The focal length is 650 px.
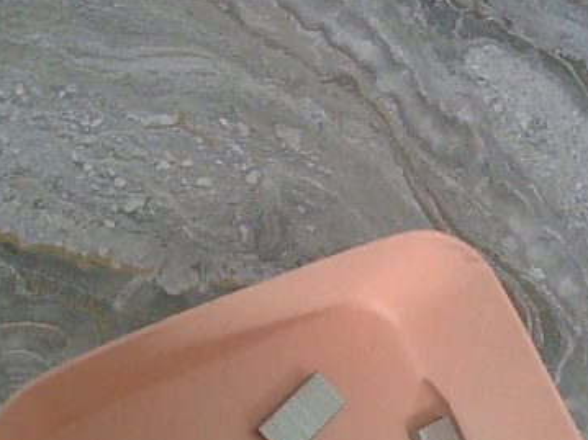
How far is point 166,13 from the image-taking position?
21.9 centimetres

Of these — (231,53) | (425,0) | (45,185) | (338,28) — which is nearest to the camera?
(45,185)

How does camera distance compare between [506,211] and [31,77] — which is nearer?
[31,77]

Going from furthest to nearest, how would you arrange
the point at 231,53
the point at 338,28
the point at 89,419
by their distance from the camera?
the point at 338,28 → the point at 231,53 → the point at 89,419

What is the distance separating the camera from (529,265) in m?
0.231

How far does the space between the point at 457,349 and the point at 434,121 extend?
94mm

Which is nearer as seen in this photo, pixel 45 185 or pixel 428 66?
pixel 45 185

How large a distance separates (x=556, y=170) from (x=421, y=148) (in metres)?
0.062

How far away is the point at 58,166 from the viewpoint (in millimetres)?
187

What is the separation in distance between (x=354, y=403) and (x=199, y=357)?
48 millimetres

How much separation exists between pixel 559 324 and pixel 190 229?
135 millimetres

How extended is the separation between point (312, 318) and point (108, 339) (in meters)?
0.058

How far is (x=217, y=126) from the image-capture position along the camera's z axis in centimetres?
20.9

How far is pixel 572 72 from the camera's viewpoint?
0.919ft

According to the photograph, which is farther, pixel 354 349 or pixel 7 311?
pixel 354 349

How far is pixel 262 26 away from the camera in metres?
0.231

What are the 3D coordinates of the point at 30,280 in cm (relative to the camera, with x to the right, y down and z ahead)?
(-6.9, 1.6, 17.2)

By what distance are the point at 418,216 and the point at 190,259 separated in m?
0.081

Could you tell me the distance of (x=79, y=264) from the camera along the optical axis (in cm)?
17.8

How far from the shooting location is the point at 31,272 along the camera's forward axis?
173mm

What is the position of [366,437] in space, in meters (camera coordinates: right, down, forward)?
(0.021, 0.064, 0.182)

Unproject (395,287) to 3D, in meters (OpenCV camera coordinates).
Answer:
(0.030, 0.020, 0.190)

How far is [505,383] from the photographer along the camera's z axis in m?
0.171
